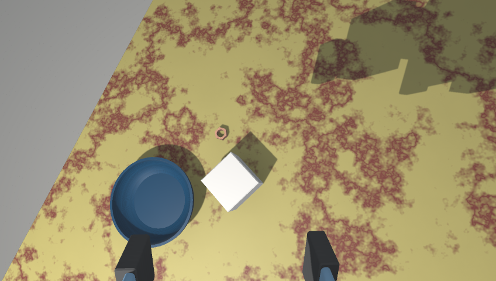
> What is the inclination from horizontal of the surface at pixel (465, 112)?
0 degrees
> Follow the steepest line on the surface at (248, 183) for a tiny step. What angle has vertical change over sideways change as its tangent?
0 degrees
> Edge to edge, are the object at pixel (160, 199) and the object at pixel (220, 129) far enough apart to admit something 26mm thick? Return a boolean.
true
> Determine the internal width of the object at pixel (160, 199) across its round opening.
89mm
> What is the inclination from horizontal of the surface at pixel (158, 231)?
35 degrees
